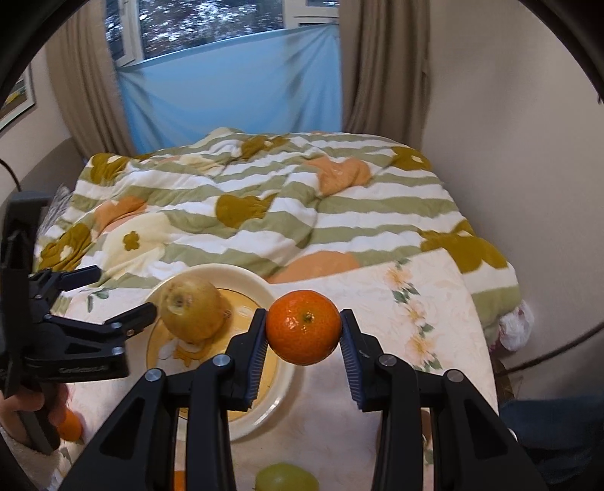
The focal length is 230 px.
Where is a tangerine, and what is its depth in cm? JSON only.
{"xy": [302, 321], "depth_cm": 9.7}
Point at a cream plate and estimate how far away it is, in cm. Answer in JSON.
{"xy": [244, 289], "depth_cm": 26.3}
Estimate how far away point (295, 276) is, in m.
0.48
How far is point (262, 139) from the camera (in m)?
0.96
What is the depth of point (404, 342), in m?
0.23
